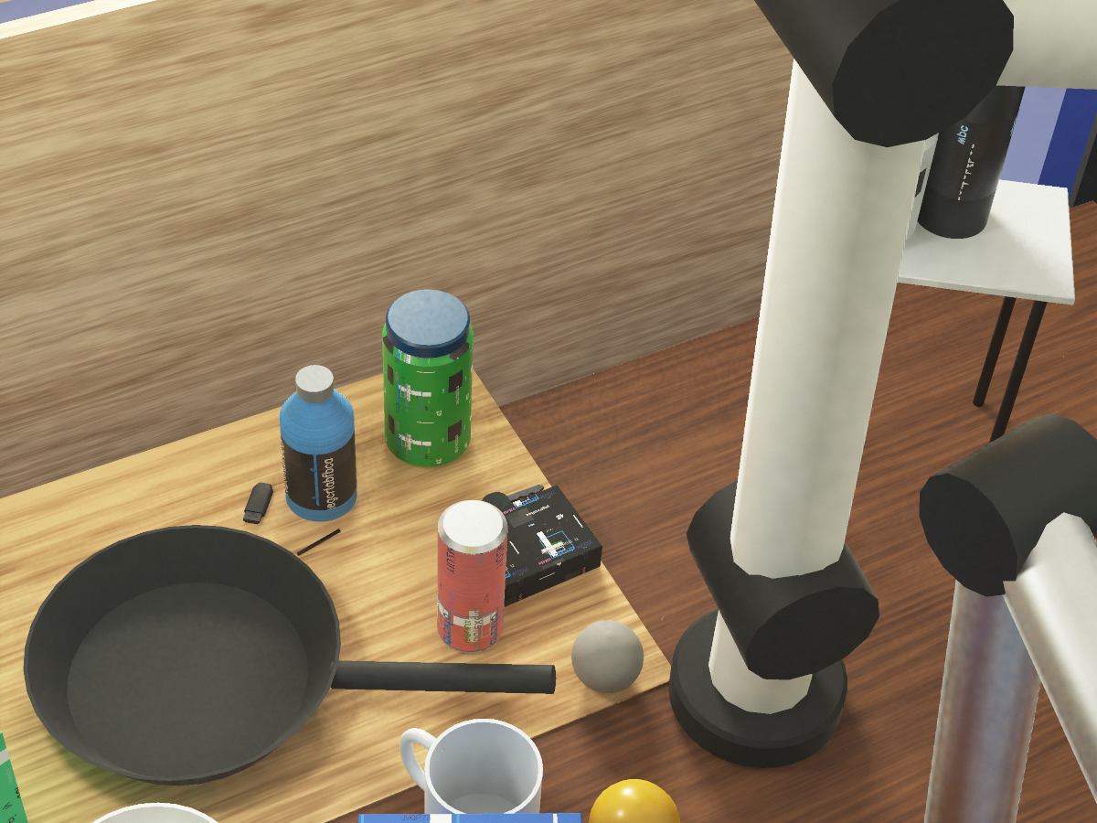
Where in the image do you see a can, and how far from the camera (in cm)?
[471,575], 146.2 cm

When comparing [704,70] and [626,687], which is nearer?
[626,687]

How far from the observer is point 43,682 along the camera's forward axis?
146.8 cm

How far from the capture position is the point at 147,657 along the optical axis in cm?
151.8

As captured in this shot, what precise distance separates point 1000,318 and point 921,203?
0.212 m

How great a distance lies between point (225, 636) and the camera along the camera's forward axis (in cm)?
153.5

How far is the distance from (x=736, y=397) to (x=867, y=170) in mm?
687

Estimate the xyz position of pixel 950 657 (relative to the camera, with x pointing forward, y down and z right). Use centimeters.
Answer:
(116.1, 14.8, 24.2)

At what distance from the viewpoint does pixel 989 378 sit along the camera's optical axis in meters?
1.728

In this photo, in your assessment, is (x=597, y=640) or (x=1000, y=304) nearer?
(x=597, y=640)

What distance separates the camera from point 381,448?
168.5cm

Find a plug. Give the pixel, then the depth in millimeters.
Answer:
[258,503], 1626 millimeters

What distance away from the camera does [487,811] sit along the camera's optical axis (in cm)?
144.0

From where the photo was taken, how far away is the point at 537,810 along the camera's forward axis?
1.371m

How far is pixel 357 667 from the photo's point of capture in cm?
146.8

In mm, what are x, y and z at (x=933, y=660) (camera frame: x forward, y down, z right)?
(1559, 201, 312)

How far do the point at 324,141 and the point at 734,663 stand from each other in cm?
68.1

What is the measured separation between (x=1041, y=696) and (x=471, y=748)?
47.1cm

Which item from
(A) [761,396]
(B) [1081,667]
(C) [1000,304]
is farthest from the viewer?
(C) [1000,304]
